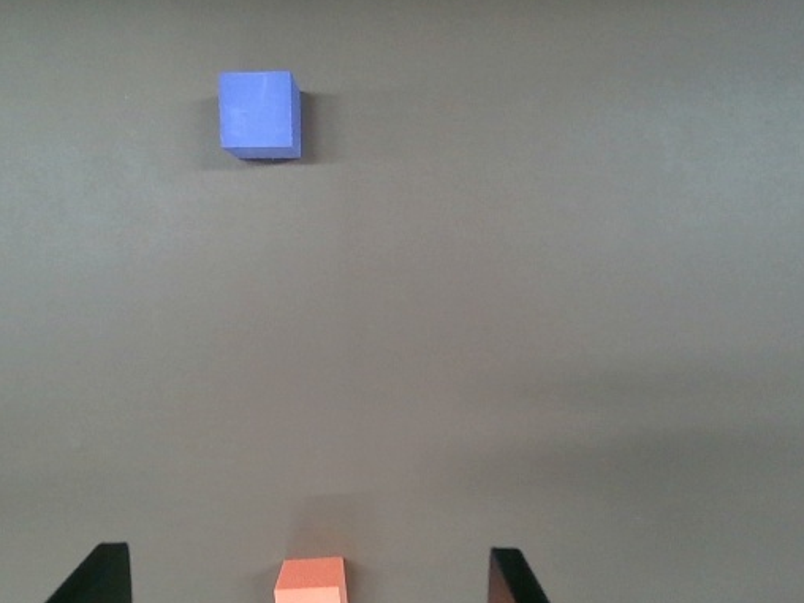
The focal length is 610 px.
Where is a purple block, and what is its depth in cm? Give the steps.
Position in the image: (261, 114)
Endpoints: (260, 72), (260, 160)
Span in the image = 160 − 72 = 88 px
Real span ≈ 7.2 cm
Distance from the camera = focal length × real span / span in the image = 610 × 7.2 / 88 = 49.9 cm
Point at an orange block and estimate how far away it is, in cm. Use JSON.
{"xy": [310, 602], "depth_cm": 56.4}
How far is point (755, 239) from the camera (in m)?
0.56
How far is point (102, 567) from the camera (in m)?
0.14
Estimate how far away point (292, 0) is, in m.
0.55
